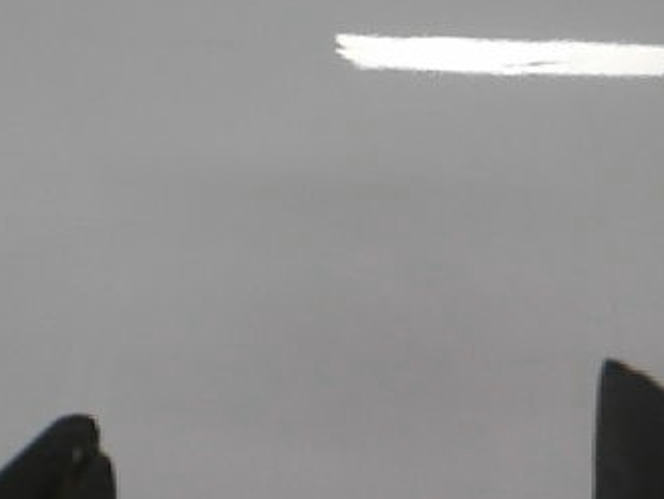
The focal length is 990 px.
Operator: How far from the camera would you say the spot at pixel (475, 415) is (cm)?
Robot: 38.9
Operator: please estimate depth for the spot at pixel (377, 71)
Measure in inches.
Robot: 14.7
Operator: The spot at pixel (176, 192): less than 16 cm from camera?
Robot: No
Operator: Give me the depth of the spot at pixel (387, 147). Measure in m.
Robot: 0.377
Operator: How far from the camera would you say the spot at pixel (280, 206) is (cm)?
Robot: 38.5
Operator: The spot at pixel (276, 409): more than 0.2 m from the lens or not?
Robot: Yes
